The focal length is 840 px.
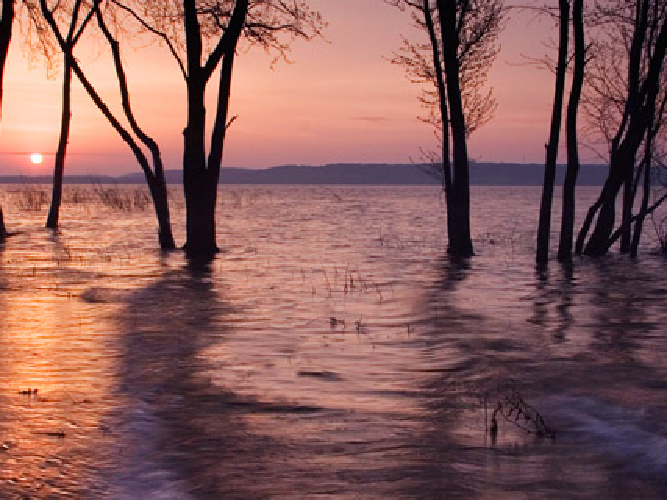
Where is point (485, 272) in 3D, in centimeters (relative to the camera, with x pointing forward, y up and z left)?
(2124, -58, -385)

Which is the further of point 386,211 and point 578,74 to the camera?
point 386,211

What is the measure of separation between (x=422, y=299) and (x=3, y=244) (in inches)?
689

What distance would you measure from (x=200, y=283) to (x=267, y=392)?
9.77m

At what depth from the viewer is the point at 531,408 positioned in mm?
7449

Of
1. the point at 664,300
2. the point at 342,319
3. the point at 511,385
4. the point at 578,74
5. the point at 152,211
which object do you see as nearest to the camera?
the point at 511,385

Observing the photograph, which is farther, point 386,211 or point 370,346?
point 386,211

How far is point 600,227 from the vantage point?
2477 cm

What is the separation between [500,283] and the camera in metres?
18.9

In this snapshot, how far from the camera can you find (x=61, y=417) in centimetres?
711

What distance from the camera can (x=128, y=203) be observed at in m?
60.0

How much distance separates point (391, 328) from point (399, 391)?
3995 mm

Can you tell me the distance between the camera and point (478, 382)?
28.9ft

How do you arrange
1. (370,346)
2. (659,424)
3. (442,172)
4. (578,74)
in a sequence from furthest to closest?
(442,172) → (578,74) → (370,346) → (659,424)

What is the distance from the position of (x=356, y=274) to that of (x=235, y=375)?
38.9ft

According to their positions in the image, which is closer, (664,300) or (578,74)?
(664,300)

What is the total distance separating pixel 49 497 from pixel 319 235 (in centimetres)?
3285

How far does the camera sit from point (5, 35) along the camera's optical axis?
89.9 feet

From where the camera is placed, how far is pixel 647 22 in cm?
2258

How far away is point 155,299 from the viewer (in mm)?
15144

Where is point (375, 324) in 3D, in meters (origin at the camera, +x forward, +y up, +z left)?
(12.67, -1.13, -0.64)

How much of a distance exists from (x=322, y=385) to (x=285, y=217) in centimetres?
4670

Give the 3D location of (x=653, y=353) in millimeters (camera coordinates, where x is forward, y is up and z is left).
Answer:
(10839, -1361, -4194)
